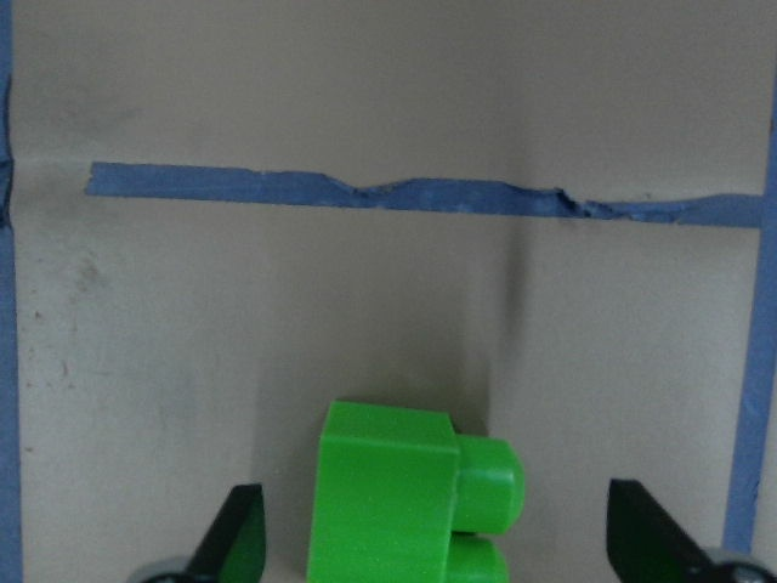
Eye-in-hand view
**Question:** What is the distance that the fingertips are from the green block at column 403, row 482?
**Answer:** about 1.5 centimetres

